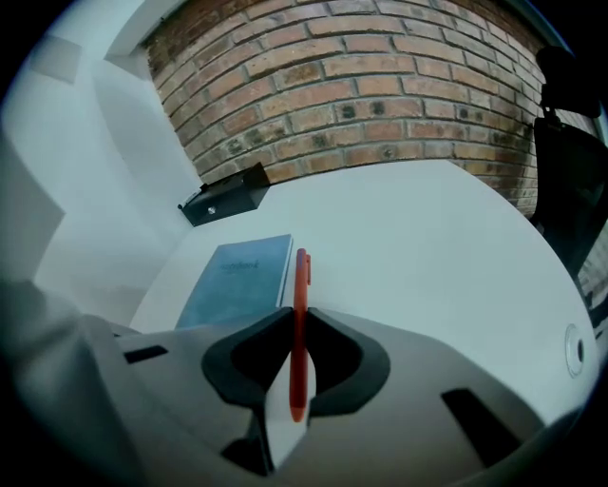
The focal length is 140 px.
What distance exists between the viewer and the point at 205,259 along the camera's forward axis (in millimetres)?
249

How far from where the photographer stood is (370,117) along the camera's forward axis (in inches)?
10.91

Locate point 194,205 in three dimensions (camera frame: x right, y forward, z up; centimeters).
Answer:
(-29.8, 33.5, 9.1)

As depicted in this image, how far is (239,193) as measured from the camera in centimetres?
30.5

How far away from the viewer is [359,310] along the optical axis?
12.4 centimetres

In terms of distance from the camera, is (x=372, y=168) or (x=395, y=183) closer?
(x=395, y=183)

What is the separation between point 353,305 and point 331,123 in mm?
396

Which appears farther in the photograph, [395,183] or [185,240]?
[185,240]

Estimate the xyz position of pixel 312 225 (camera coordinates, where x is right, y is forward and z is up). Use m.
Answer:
(0.015, 0.229, 0.021)

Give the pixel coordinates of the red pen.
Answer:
[301, 323]

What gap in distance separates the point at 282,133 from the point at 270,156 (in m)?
0.073

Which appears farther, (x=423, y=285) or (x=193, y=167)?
(x=193, y=167)

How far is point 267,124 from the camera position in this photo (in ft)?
1.024

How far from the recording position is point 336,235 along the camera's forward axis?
7.93 inches

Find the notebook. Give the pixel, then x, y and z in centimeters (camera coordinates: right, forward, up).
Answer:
(243, 281), at (-7.4, 16.8, -5.2)

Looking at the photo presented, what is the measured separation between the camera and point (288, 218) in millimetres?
264

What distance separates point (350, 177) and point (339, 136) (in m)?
0.117

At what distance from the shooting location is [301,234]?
0.222 m

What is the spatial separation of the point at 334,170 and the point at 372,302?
366 millimetres
